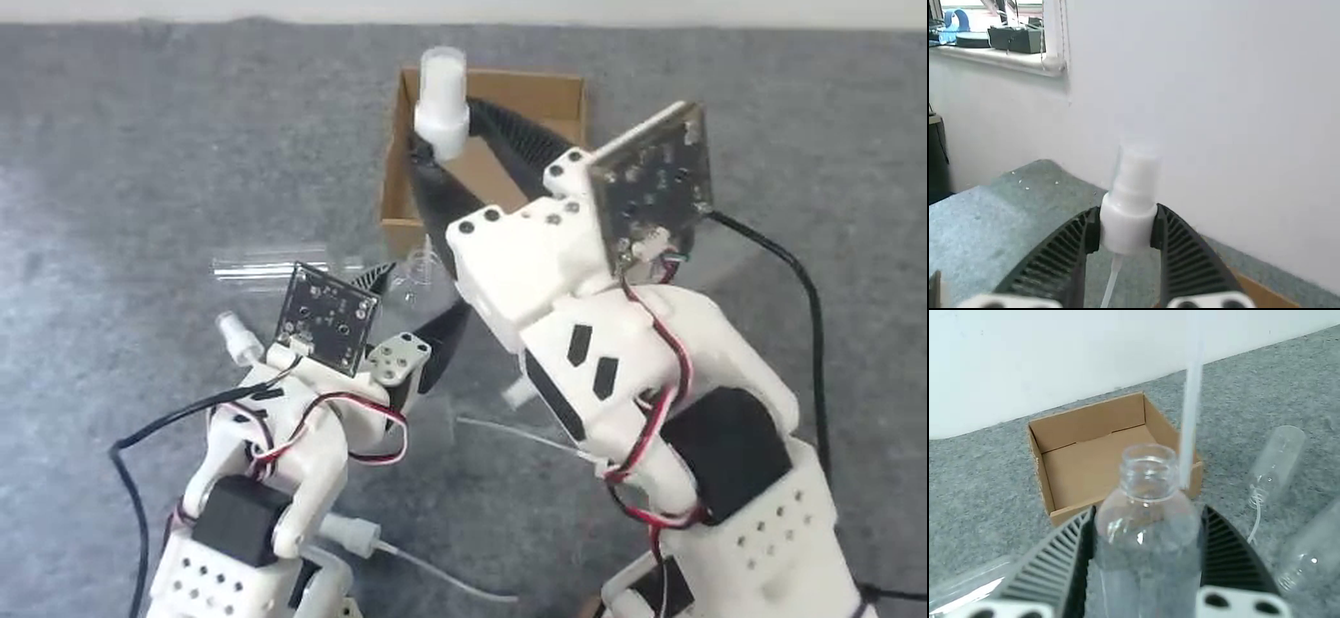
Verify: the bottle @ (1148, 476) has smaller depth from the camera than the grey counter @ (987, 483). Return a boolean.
true

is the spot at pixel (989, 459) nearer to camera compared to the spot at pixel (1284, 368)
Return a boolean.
true

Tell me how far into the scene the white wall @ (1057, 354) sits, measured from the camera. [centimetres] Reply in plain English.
Somewhere near 50.8 cm.

